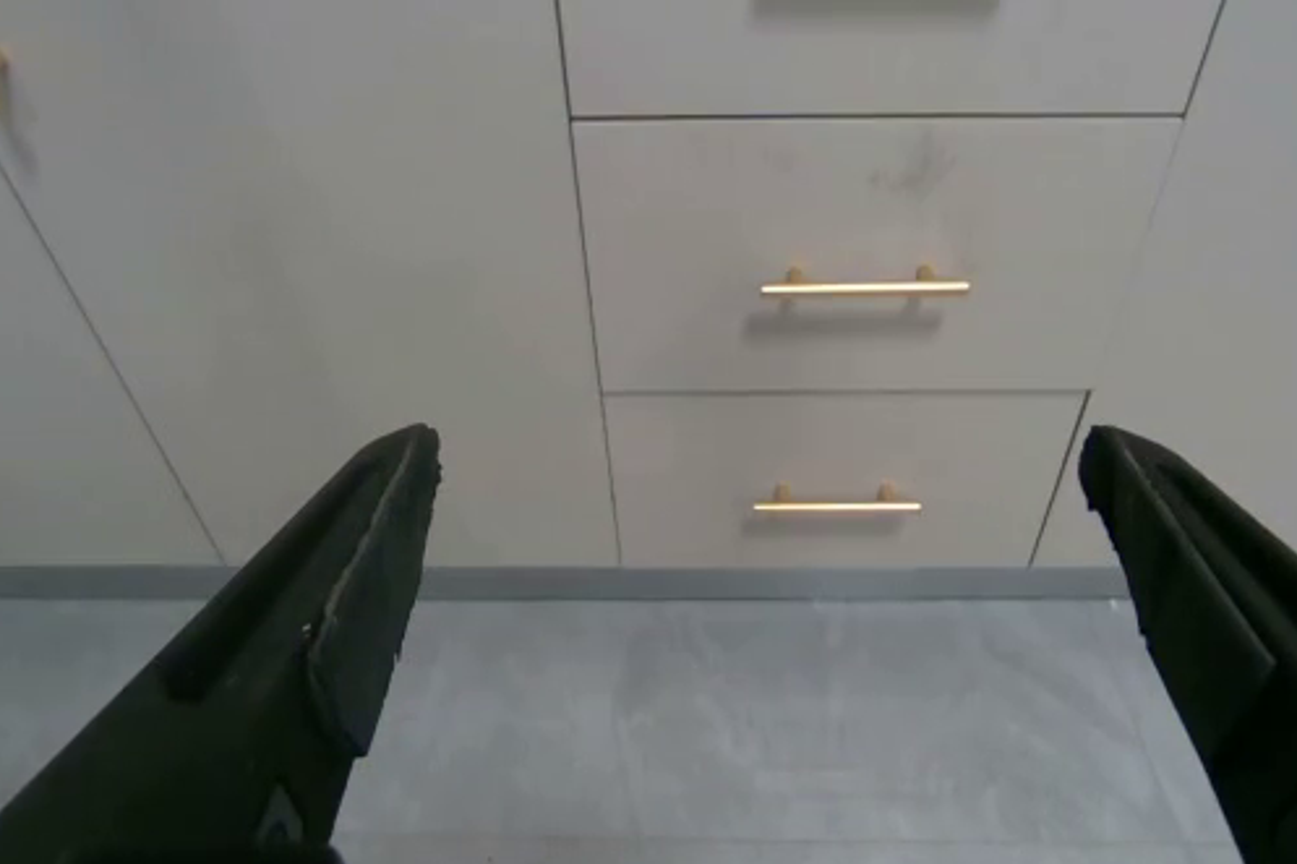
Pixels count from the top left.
<question>Distance of the drawer at pixel x=964, y=452 from the lens? [centimeters] Number only.</question>
<answer>77.7</answer>
<question>How far does the drawer at pixel x=964, y=452 extend at its longest? [centimeters] Number only.</question>
<answer>41.4</answer>
